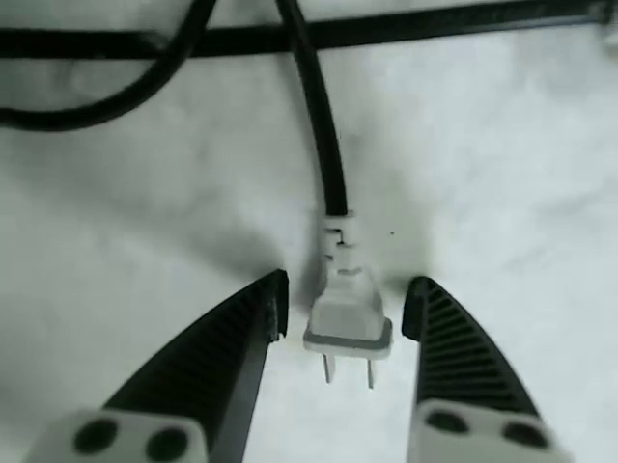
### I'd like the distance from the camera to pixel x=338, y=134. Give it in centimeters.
9.8cm

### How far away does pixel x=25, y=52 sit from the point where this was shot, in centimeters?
9.0cm

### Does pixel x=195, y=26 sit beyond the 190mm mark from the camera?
No

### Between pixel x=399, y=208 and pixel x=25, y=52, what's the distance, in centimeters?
8.8cm

